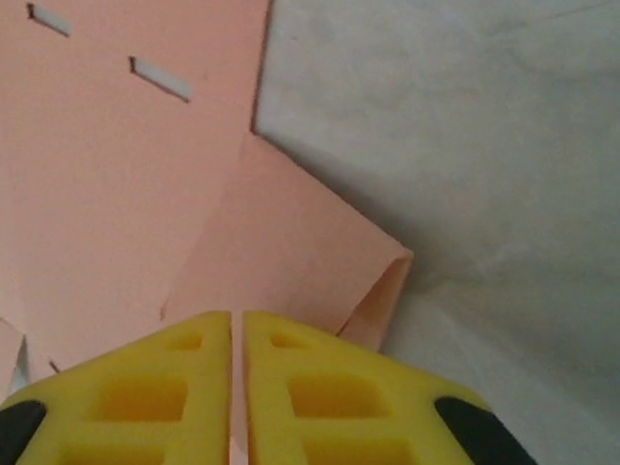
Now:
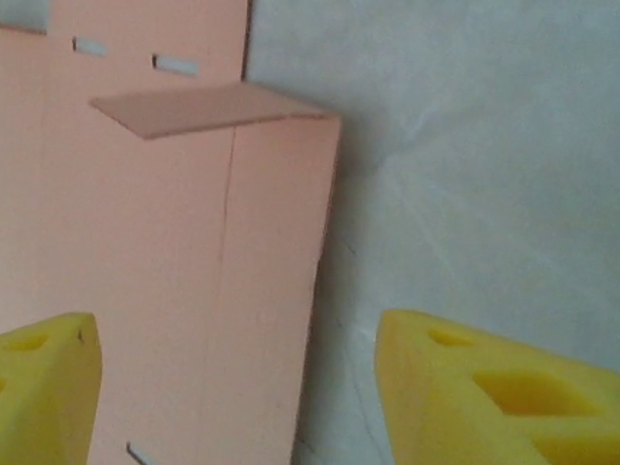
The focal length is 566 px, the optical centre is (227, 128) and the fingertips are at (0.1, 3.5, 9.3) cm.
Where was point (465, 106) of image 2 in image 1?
[576, 261]
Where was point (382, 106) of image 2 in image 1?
[442, 219]
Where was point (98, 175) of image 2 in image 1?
[72, 176]
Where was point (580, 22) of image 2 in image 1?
out of view
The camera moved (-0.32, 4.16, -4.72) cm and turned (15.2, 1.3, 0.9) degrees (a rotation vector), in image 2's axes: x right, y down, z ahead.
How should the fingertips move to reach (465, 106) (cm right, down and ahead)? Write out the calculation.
Match in image 1: (576, 261)
Lens distortion: small
With the camera's turn undone = (576, 261) rotated by (-15.2, -1.3, -0.9) degrees = (597, 425)
Parallax in y = 425 - 106 = 319 px
Pixels from centre = 425 - 128 = 297 px
Depth = (focal length * move down - pixels from centre * move ahead) / parallax = (566 * 4.16 - 297 * (-4.72)) / 319 = (2354.56 - (-1401.84)) / 319 = 3756.4 / 319 = 11.8 cm
Right of the camera = (x - centre x) * depth / focal length = (465 - 227) * 11.8 / 566 = 5.0 cm
Down from the camera = (y - centre y) * depth / focal length = (106 - 128) * 11.8 / 566 = -0.5 cm
Offset = (right, down, depth) - fingertips = (5.0, -0.5, 11.8) - (0.1, 3.5, 9.3) = (4.9, -4.0, 2.5) cm
Would closing now pinch that exact spot? no
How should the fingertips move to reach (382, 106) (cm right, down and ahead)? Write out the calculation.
Match in image 1: (442, 219)
Lens distortion: small
With the camera's turn undone = (442, 219) rotated by (-15.2, -1.3, -0.9) degrees = (447, 379)
Parallax in y = 379 - 106 = 273 px
Pixels from centre = 379 - 128 = 251 px
Depth = (focal length * move down - pixels from centre * move ahead) / parallax = (566 * 4.16 - 251 * (-4.72)) / 273 = (2354.56 - (-1184.72)) / 273 = 3539.28 / 273 = 13.0 cm
Right of the camera = (x - centre x) * depth / focal length = (382 - 227) * 13.0 / 566 = 3.6 cm
Down from the camera = (y - centre y) * depth / focal length = (106 - 128) * 13.0 / 566 = -0.5 cm
Offset = (right, down, depth) - fingertips = (3.6, -0.5, 13.0) - (0.1, 3.5, 9.3) = (3.5, -4.0, 3.7) cm
Would closing now pinch that exact spot? no
